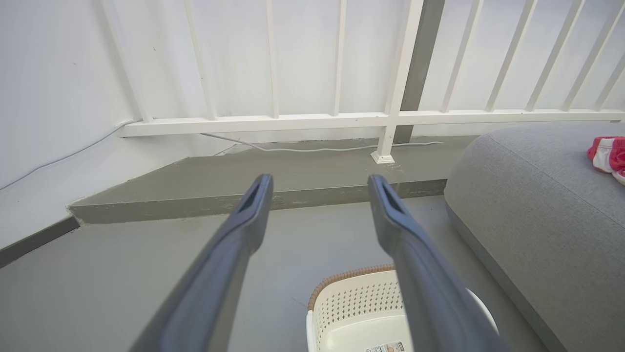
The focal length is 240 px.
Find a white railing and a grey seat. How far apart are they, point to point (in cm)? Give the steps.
White railing: at (387, 119), depth ≈ 79.0 cm
Grey seat: at (537, 206), depth ≈ 41.7 cm
Difference across the image ≈ 28.3 cm
Depth difference = 79.0 - 41.7 = 37.3 cm
Straight-line distance = √(difference across the image² + depth difference²) = √(28.3² + 37.3²) = 46.8 cm
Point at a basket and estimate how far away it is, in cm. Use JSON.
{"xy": [357, 321], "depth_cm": 49.3}
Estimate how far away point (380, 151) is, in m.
0.87
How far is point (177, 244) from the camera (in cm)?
64.9
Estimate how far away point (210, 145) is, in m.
0.90
